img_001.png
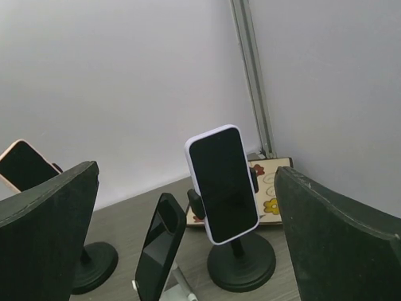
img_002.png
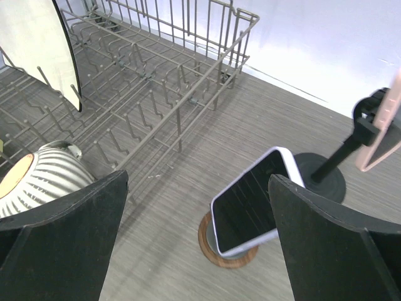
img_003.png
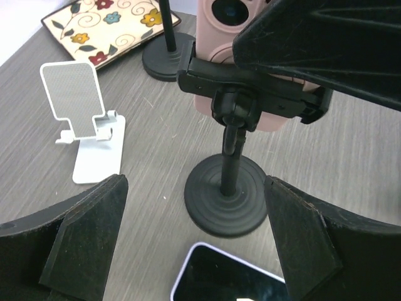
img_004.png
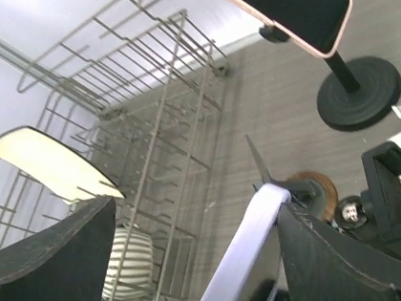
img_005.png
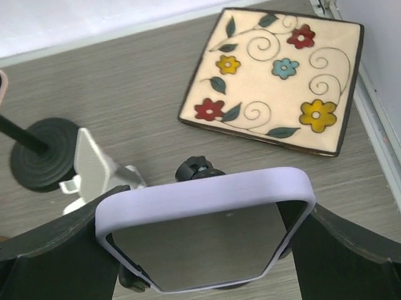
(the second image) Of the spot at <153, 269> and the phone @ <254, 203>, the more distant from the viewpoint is the spot at <153, 269>.
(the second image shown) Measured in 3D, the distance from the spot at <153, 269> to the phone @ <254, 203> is 18.9 centimeters.
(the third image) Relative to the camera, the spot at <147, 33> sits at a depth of 45.5 centimeters.
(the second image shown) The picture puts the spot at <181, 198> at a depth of 40.0 centimeters.
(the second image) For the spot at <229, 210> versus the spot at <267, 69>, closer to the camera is the spot at <229, 210>.
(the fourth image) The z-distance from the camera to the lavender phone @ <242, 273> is 13.9 centimeters.
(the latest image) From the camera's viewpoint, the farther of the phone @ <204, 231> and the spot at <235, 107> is the spot at <235, 107>.
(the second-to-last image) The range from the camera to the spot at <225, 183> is 60.2 centimeters.
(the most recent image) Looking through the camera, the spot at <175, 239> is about 11.1 centimeters away.
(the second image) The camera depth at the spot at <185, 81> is 51.2 centimeters.
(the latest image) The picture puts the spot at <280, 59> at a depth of 43.1 centimeters.
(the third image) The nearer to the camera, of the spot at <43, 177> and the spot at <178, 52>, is the spot at <43, 177>.
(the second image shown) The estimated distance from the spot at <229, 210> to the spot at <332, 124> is 33.5 centimeters.
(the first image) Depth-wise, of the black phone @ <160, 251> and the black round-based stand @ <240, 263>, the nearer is the black phone.
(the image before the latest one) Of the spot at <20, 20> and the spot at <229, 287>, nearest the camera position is the spot at <229, 287>.
